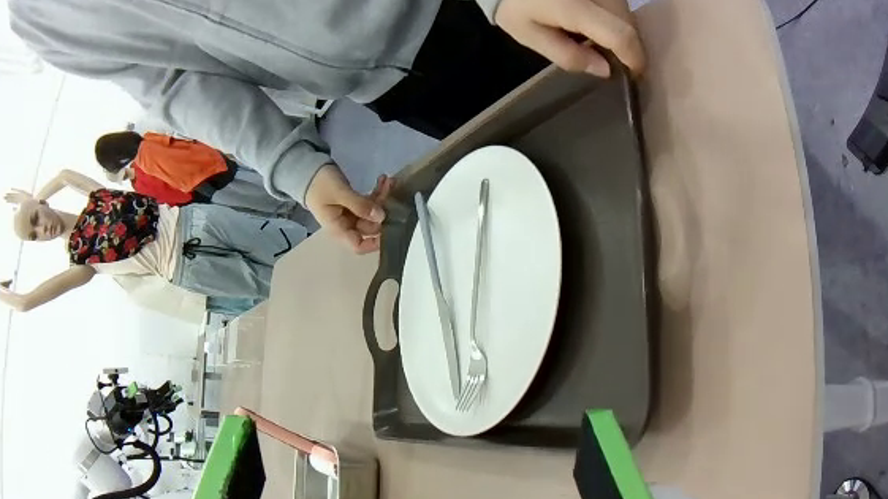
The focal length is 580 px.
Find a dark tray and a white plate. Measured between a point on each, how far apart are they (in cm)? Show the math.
Dark tray: pixel (575, 124), depth: about 44.8 cm
White plate: pixel (521, 257), depth: about 46.0 cm
Gap in the image plane: about 11.7 cm
Depth gap = 46.0 - 44.8 = 1.2 cm
Distance = sqrt(gap in the image plane^2 + depth gap^2) = sqrt(11.7^2 + 1.2^2) = 11.8 cm
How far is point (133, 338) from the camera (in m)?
3.830
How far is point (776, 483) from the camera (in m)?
0.253
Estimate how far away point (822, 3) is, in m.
0.979
